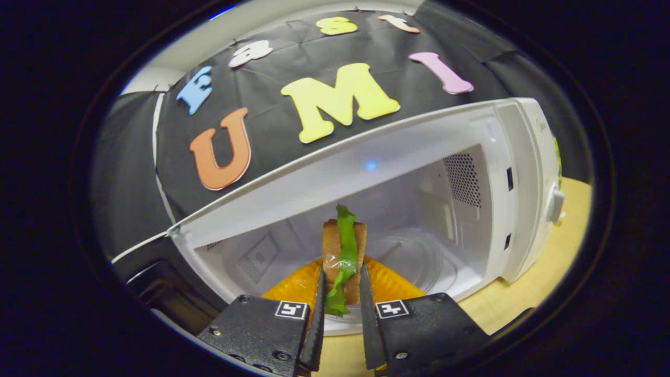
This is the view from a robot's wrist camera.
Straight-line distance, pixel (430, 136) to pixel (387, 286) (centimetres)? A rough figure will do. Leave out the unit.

11

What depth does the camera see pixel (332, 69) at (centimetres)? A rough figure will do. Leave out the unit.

46

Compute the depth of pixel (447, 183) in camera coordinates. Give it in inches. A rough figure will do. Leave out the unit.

6

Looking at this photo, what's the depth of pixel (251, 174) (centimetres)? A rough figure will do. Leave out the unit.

48

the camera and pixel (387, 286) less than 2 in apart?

nope

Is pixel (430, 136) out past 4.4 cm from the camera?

yep

